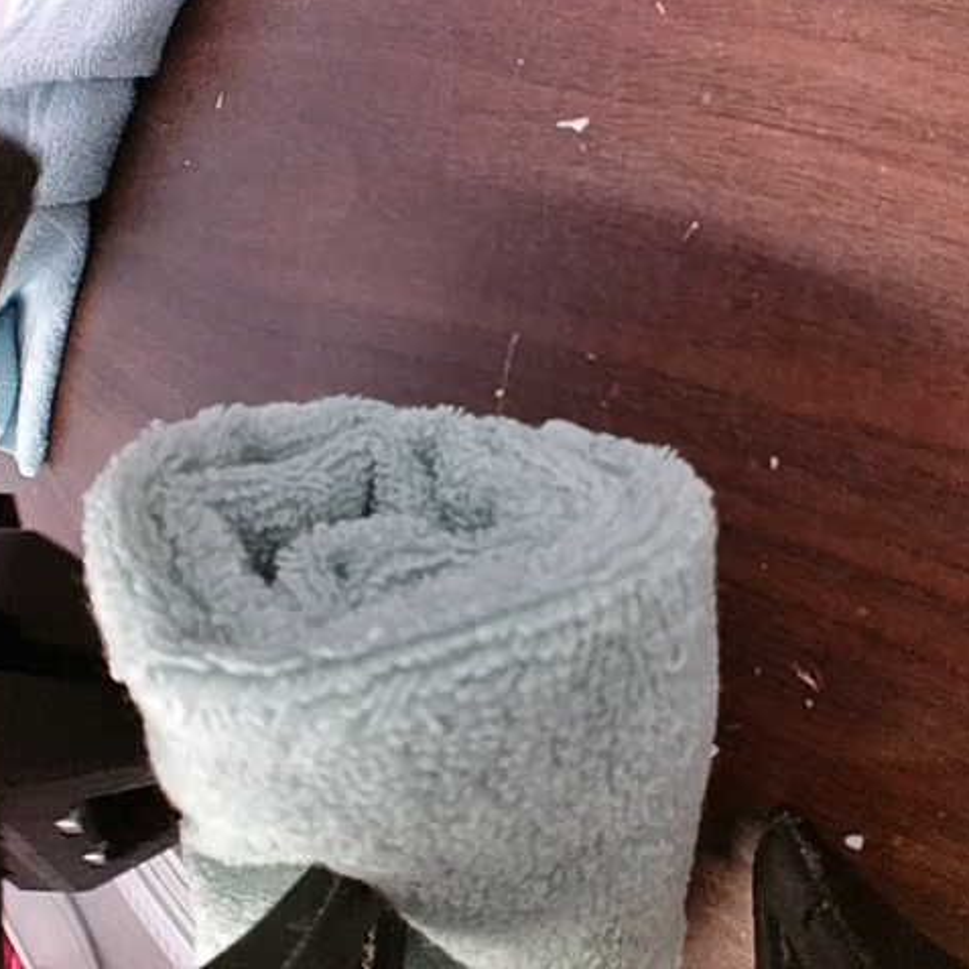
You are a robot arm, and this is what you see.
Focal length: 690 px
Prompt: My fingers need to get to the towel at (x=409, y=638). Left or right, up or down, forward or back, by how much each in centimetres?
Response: Left by 1.5 cm; up by 5.2 cm; back by 1.7 cm

